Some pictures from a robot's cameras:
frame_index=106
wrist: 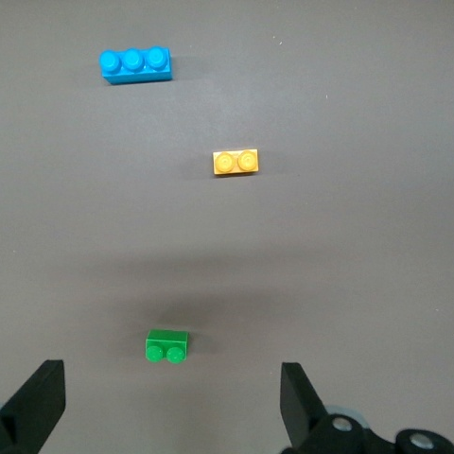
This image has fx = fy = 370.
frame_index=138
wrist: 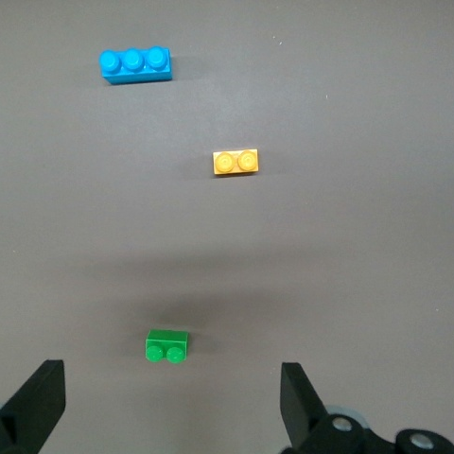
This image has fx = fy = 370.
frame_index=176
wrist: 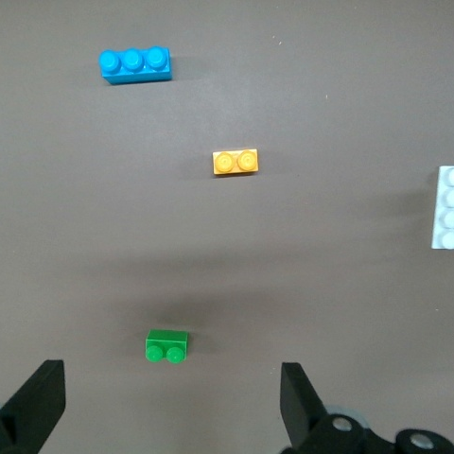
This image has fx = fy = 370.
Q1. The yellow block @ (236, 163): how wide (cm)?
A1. 3.4 cm

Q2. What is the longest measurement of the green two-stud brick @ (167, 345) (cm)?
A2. 6.4 cm

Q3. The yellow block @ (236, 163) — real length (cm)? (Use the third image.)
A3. 6.2 cm

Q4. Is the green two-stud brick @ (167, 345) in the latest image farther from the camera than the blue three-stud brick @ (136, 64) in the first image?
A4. yes

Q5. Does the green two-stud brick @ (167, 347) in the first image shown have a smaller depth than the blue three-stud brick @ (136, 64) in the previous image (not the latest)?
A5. no

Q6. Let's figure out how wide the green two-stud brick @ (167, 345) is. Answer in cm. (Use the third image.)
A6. 4.5 cm

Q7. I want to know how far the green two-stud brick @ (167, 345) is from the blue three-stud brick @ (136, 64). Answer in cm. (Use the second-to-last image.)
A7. 41.1 cm

